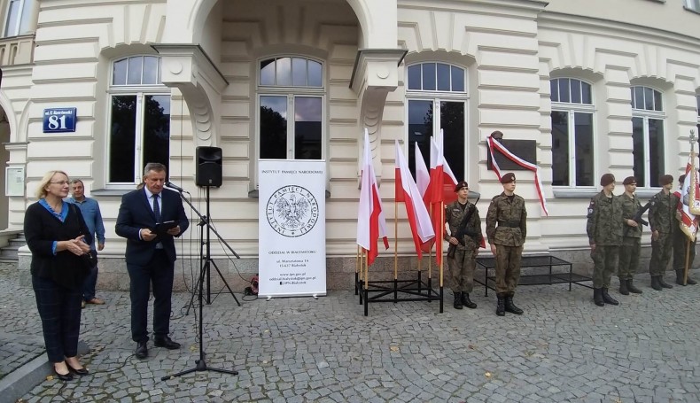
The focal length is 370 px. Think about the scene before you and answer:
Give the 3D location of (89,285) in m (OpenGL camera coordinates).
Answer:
(-3.84, -1.24, -5.50)

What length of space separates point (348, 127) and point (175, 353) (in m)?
4.35

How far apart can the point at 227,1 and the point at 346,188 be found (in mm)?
3818

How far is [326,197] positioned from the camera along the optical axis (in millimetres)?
6449

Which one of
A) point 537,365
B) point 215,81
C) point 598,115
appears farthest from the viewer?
point 598,115

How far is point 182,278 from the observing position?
6.18m

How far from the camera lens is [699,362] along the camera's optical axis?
3824 millimetres

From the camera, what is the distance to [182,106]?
6379 mm

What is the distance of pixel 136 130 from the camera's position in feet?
22.1

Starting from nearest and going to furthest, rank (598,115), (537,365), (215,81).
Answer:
(537,365) → (215,81) → (598,115)

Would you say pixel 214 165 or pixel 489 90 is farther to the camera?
pixel 489 90

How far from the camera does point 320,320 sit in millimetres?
4895

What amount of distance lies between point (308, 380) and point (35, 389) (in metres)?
2.34

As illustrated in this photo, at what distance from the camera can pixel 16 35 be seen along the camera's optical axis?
9828mm

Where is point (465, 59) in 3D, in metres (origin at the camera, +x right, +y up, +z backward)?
(2.15, 2.64, -6.96)

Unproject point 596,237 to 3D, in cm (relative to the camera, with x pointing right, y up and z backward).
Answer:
(386, -57, -584)

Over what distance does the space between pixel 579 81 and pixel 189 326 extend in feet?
28.9

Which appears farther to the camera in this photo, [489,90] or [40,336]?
[489,90]

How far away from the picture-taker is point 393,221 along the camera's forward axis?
21.5 ft

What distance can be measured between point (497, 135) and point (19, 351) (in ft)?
23.8

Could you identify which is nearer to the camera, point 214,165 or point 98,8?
point 214,165

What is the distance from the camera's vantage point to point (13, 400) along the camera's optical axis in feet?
9.93

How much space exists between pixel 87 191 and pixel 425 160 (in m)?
5.97
